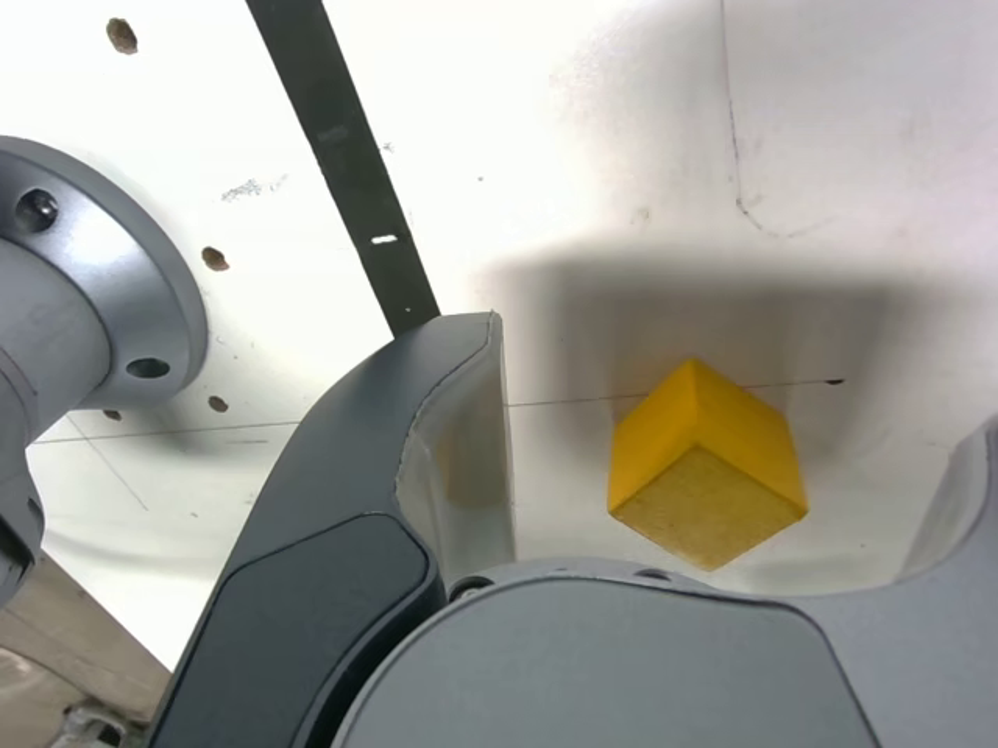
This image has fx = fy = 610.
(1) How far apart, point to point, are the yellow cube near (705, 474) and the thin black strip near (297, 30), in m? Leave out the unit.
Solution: 0.159
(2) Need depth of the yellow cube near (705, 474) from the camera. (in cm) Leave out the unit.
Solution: 16.6
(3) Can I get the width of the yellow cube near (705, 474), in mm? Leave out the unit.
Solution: 57
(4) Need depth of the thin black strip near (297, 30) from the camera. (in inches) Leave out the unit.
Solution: 6.1
